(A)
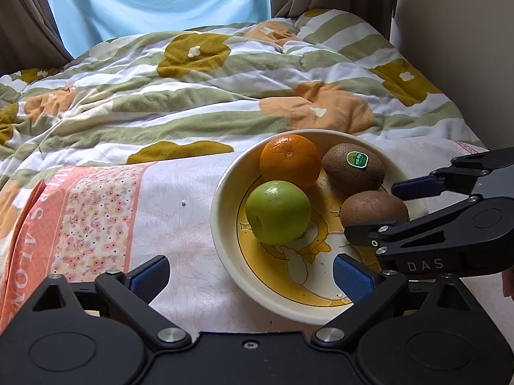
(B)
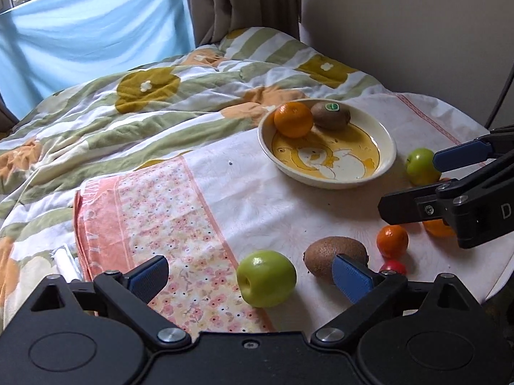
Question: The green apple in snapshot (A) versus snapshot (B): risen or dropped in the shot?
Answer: Risen.

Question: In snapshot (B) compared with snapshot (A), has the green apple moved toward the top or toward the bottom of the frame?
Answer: Toward the bottom.

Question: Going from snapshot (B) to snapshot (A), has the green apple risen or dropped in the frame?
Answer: Risen.

